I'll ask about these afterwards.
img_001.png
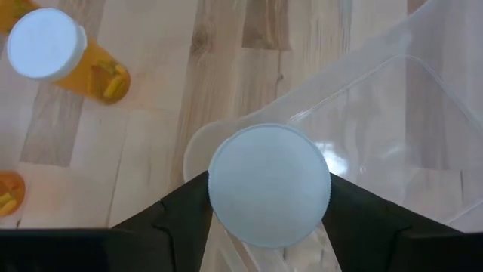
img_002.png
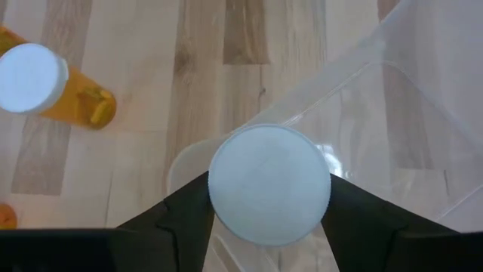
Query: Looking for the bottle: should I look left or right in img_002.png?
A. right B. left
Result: B.
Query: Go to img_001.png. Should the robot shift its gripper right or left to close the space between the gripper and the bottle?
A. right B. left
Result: B.
